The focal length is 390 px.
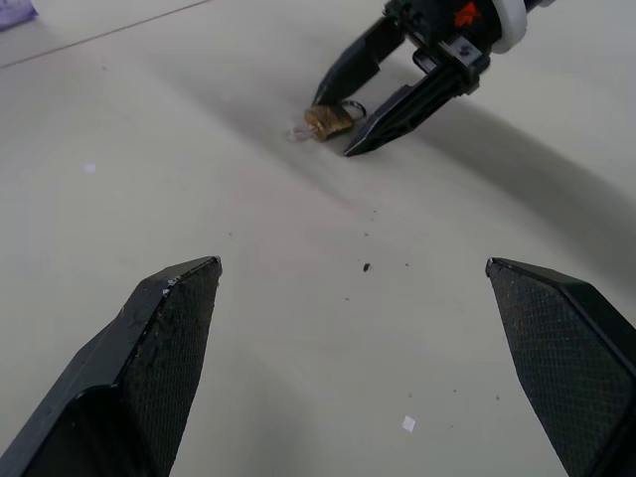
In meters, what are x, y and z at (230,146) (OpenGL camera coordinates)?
(-0.045, 0.049, -0.204)

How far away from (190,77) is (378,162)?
12.1 centimetres

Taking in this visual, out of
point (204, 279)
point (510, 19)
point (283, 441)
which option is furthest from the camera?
point (510, 19)

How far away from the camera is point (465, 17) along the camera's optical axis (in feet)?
0.618

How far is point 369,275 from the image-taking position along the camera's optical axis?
0.172 metres

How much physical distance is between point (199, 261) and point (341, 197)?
4.49 inches

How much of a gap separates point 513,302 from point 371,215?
10.9cm

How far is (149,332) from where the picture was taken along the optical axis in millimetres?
64

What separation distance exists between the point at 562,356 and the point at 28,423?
0.088 meters

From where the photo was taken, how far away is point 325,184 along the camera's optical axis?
20.0 cm

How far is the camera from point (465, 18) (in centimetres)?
18.9

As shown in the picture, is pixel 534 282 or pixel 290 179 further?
pixel 290 179

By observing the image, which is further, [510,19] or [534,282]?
[510,19]

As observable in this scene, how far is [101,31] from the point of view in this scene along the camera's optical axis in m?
0.241

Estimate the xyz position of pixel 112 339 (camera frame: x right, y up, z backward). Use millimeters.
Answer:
(-33, -16, -62)

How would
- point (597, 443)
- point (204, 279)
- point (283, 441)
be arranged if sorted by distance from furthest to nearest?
point (283, 441) > point (204, 279) > point (597, 443)

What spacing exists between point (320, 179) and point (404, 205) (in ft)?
0.148

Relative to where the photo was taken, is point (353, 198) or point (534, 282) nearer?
point (534, 282)

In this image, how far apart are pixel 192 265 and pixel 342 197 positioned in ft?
0.392

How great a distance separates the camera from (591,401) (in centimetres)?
6.4

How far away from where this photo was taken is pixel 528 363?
0.272 feet

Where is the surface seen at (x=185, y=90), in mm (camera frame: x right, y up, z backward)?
(-75, 85, -221)

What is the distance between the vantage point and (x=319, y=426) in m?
0.122
